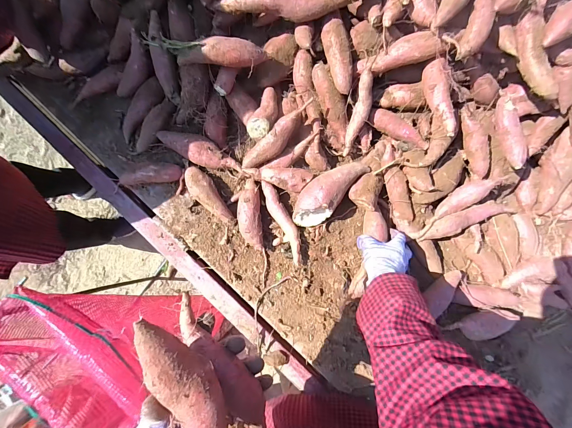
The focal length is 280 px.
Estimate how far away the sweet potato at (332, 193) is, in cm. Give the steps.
Edge pixels: (354, 161), (299, 226)
Physical size ≈ 17.2 cm
Apparent size = √((354 - 299)² + (226 - 161)²) = 85 px
Distance from the camera = focal length × physical size / apparent size = 280 × 17.2 / 85 = 56.7 cm
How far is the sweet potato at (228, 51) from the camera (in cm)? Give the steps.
Edge pixels: (177, 52), (268, 57)
Physical size ≈ 16.7 cm
Apparent size = √((268 - 177)² + (57 - 52)²) = 91 px
Distance from the camera = focal length × physical size / apparent size = 280 × 16.7 / 91 = 51.4 cm
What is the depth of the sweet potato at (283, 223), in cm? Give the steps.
Edge pixels: (261, 180), (300, 264)
Physical size ≈ 18.9 cm
Apparent size = √((300 - 261)² + (264 - 180)²) = 93 px
Distance from the camera = focal length × physical size / apparent size = 280 × 18.9 / 93 = 56.9 cm
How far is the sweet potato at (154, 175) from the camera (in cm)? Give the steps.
Edge pixels: (119, 177), (182, 172)
Physical size ≈ 13.2 cm
Apparent size = √((182 - 119)² + (177 - 172)²) = 63 px
Distance from the camera = focal length × physical size / apparent size = 280 × 13.2 / 63 = 58.7 cm
